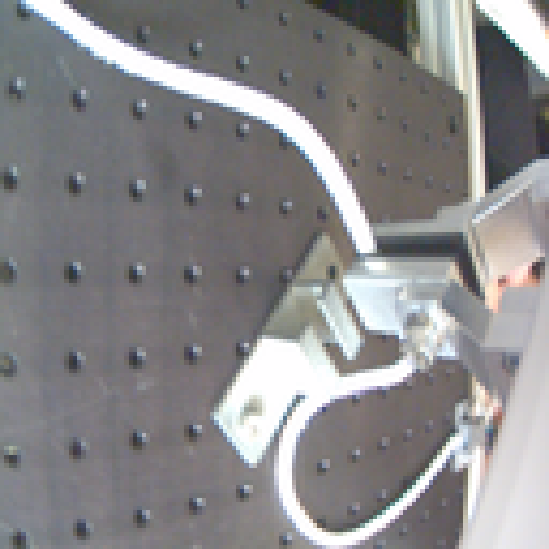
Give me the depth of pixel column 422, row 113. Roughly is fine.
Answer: That's 288 millimeters.
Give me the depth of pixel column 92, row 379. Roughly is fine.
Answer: That's 159 millimeters.
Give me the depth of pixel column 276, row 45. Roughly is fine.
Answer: That's 213 millimeters.
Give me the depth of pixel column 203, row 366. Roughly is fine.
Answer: That's 187 millimeters.
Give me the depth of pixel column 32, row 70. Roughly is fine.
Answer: That's 145 millimeters.
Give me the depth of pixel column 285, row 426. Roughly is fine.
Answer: That's 213 millimeters.
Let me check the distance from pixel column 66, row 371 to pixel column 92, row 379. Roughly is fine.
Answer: Around 10 millimeters.
